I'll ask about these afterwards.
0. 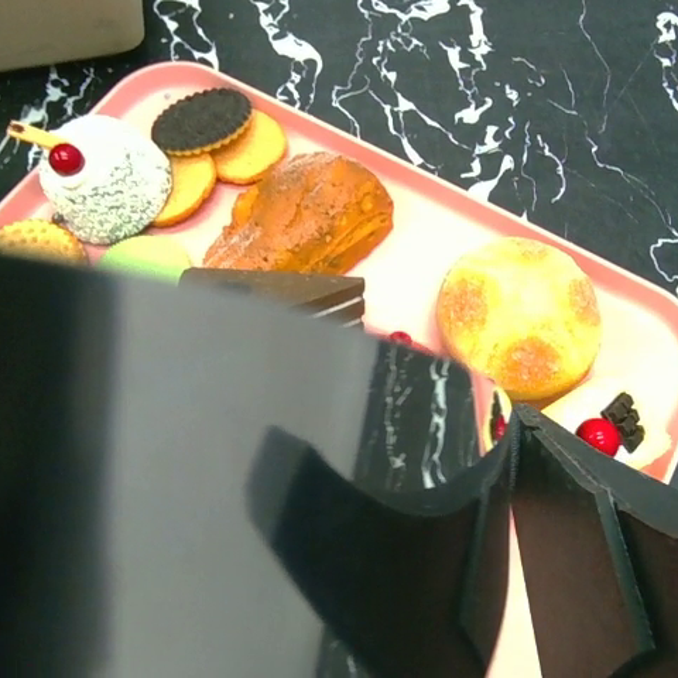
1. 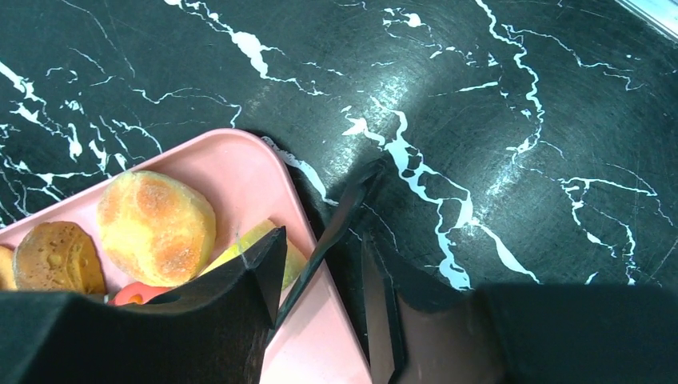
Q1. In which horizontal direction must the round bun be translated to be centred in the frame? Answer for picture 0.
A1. left

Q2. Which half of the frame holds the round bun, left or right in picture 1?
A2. left

